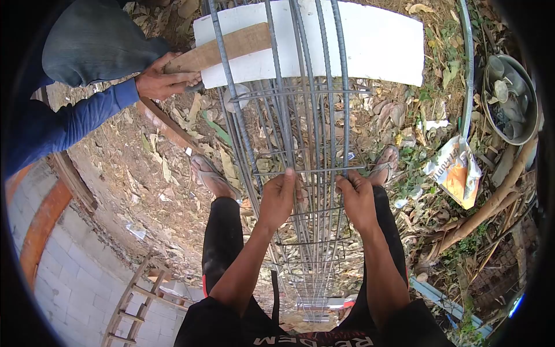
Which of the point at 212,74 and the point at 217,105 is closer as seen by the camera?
the point at 212,74

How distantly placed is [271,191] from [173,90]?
0.309m

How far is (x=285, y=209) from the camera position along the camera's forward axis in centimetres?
33.6

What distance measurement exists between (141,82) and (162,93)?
69 mm

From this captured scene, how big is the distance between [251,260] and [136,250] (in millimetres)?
2305

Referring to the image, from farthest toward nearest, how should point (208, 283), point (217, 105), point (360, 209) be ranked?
1. point (217, 105)
2. point (208, 283)
3. point (360, 209)

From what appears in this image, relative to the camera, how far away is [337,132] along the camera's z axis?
572mm

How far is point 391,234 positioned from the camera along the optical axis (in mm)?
396

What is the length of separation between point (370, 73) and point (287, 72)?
0.688ft

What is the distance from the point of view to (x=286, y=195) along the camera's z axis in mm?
336

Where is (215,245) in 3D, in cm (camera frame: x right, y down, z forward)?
(-18.1, 21.1, 46.0)

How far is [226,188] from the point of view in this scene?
71.2 cm

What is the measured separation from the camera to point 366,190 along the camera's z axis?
1.023 ft

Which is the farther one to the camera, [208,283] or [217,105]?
[217,105]

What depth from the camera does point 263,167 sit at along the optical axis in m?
0.653

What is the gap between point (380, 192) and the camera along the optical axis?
55.8 centimetres

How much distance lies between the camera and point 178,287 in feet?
6.292

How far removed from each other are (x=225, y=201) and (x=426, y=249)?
119.2 centimetres

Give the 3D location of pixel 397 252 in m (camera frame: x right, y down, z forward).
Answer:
(0.312, 0.210, 0.356)

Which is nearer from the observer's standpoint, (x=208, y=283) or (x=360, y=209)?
(x=360, y=209)

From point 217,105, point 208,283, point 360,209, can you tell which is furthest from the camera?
point 217,105

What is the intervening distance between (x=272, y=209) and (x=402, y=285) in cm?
31.3

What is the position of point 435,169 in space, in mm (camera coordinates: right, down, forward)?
(679, -14, 543)
